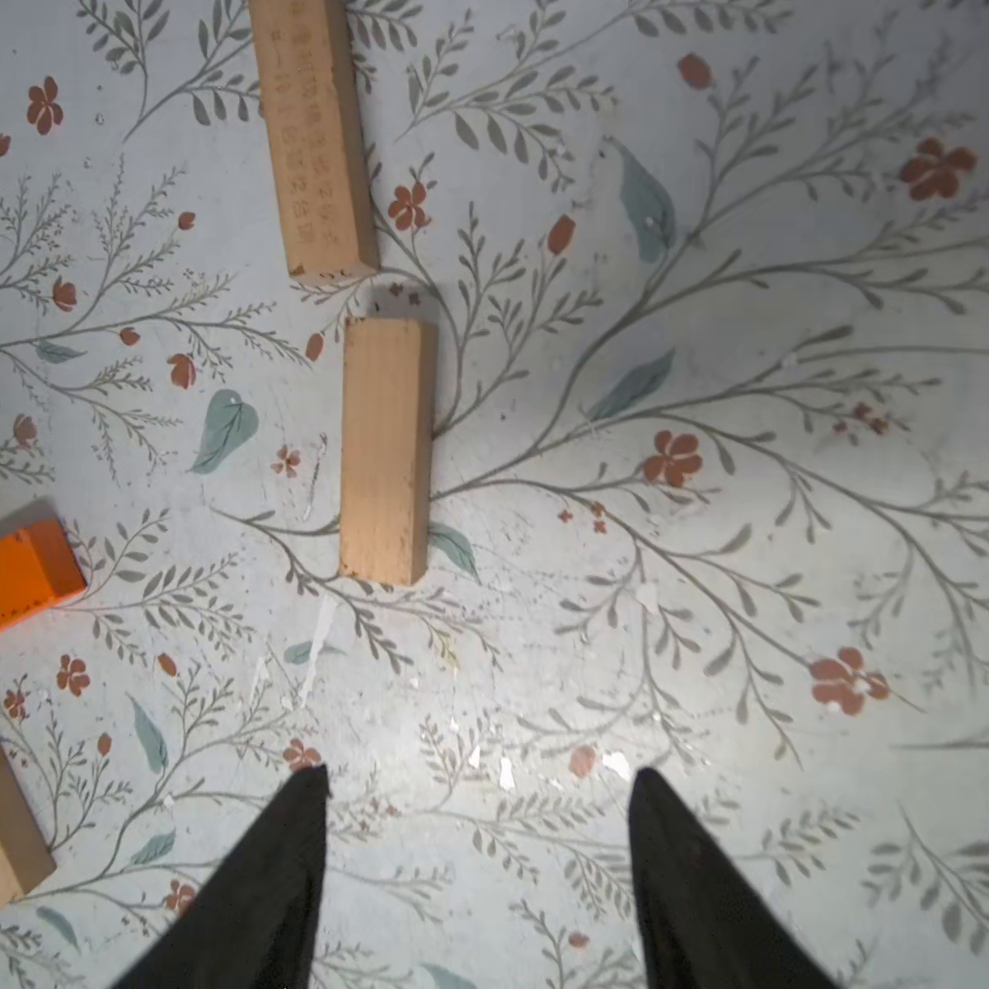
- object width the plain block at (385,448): 2.7 cm.
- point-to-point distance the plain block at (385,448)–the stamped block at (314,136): 8.6 cm.
